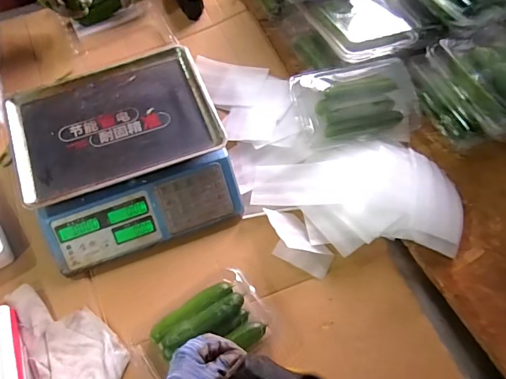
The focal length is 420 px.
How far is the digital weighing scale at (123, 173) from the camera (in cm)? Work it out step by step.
Opposite edges: (19, 193), (224, 128)
Real size: about 37.2 cm
Size in the image = sqrt((224 - 19)^2 + (193 - 128)^2) = 215 px
Distance = focal length * real size / size in the image = 420 * 37.2 / 215 = 72.7 cm
